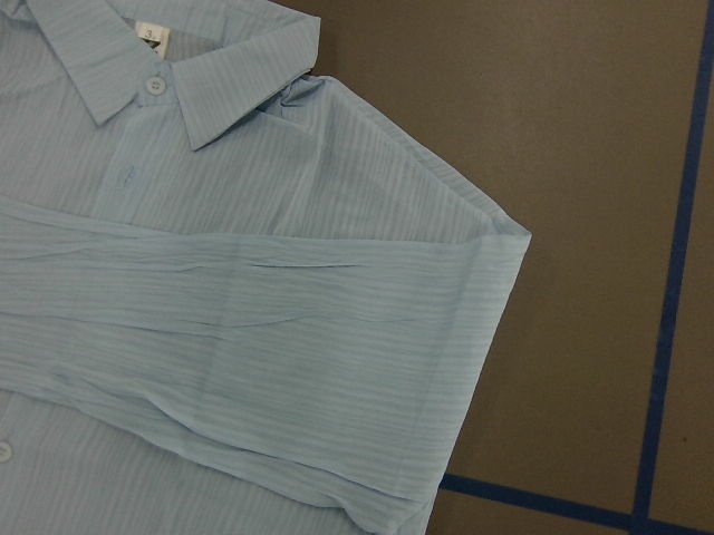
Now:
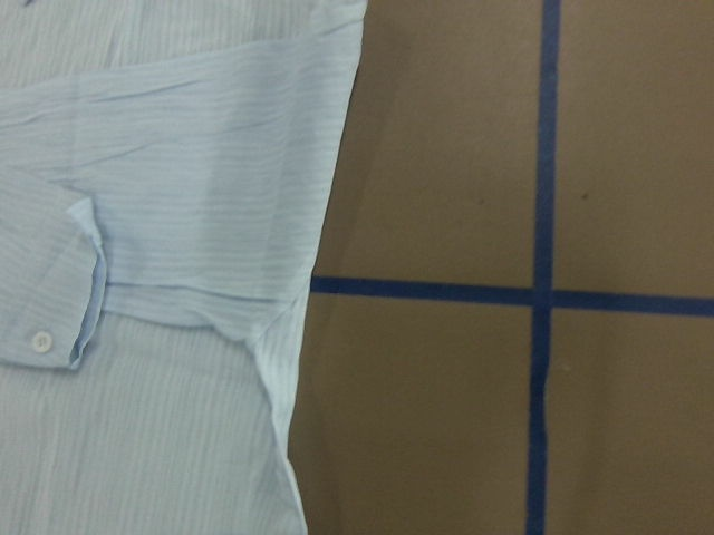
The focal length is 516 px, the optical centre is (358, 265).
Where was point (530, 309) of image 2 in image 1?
[627, 532]
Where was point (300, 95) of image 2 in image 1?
[460, 310]
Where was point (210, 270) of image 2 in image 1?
[349, 455]
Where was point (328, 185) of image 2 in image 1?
[471, 395]
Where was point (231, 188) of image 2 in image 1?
[378, 378]
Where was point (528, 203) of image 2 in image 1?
[637, 438]
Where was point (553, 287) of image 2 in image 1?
[650, 516]
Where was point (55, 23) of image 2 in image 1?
[220, 176]
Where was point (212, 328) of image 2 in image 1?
[340, 510]
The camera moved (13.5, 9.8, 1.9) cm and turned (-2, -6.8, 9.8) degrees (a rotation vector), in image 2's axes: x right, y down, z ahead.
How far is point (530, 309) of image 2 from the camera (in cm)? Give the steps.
In image 1: (627, 532)
Lens distortion: small
With the camera's turn undone = (627, 532) rotated by (2, 6.8, -9.8) degrees = (749, 472)
Shift in x = 749 - 530 = 219 px
Pixels from centre = 749 - 358 = 391 px
Depth = (focal length · move right - pixels from centre · move ahead) / shift = (516 · 13.5 - 391 · 1.9) / 219 = (6966 - 742.9) / 219 = 6223.1 / 219 = 28.4 cm
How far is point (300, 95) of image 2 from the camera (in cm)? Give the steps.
In image 1: (460, 310)
Lens distortion: small
With the camera's turn undone = (460, 310) rotated by (2, 6.8, -9.8) degrees = (530, 269)
Shift in x = 530 - 300 = 230 px
Pixels from centre = 530 - 358 = 172 px
Depth = (focal length · move right - pixels from centre · move ahead) / shift = (516 · 13.5 - 172 · 1.9) / 230 = (6966 - 326.8) / 230 = 6639.2 / 230 = 28.9 cm
